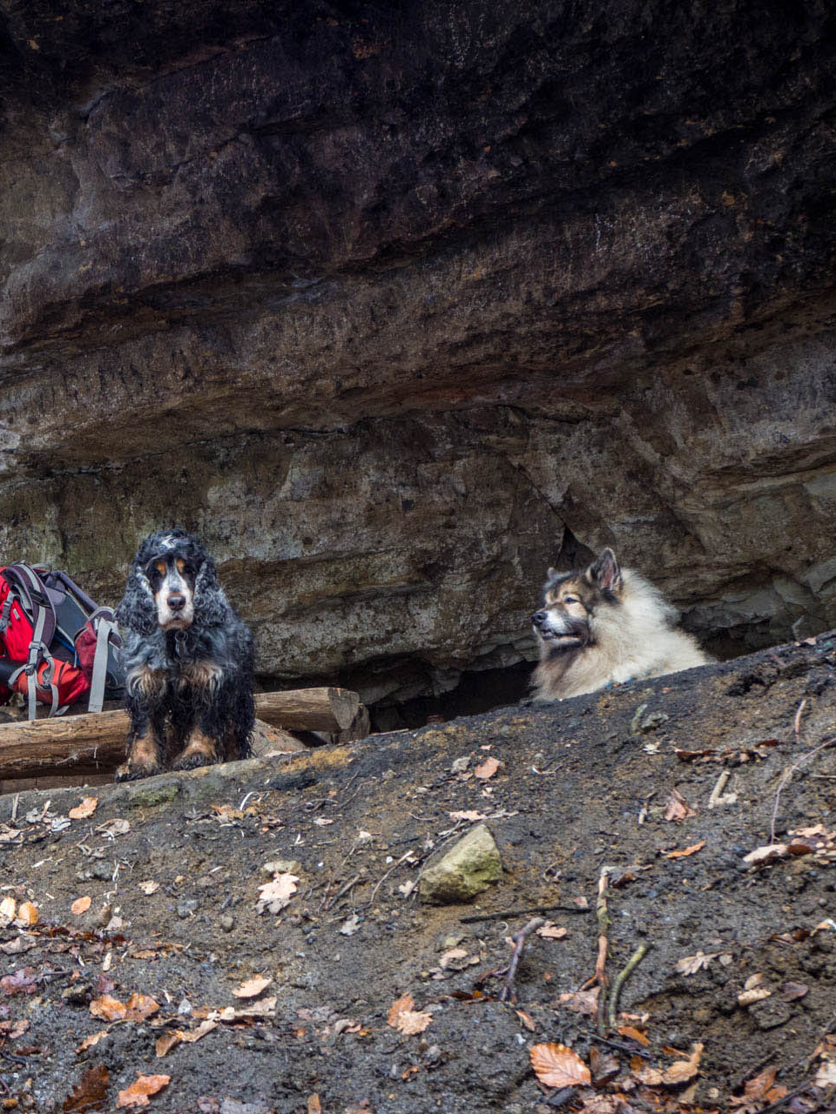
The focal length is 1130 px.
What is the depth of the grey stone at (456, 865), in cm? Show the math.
Endpoints: (420, 899), (495, 844)
Actual span ≈ 30.7 cm
Span in pixels = √((495 - 420)² + (899 - 844)²) = 93 px
Distance from the camera = focal length × actual span / span in pixels = 1130 × 30.7 / 93 = 373.0 cm
